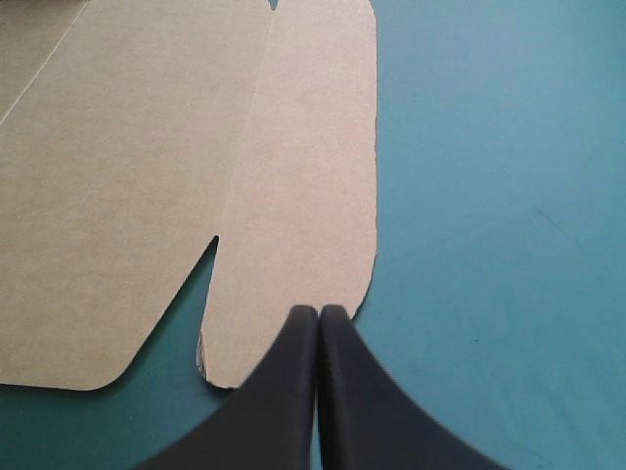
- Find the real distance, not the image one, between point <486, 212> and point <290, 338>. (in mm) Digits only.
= 257
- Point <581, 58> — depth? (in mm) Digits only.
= 441
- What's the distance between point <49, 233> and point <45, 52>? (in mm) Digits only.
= 194
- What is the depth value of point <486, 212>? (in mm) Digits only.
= 324
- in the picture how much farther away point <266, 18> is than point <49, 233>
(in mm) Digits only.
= 164
